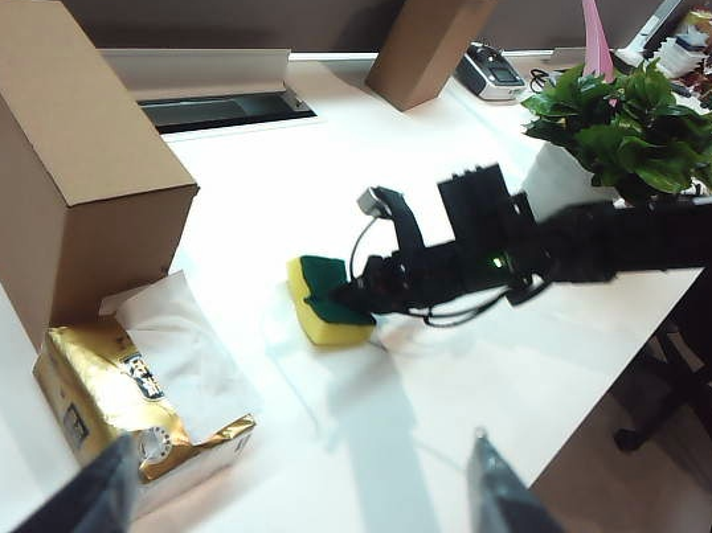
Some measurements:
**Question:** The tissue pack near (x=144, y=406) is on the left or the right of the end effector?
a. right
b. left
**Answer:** b. left

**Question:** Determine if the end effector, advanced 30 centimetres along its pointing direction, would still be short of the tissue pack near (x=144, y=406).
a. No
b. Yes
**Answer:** a. No

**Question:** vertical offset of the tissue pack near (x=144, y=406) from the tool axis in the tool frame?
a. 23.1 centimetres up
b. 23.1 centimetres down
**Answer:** b. 23.1 centimetres down

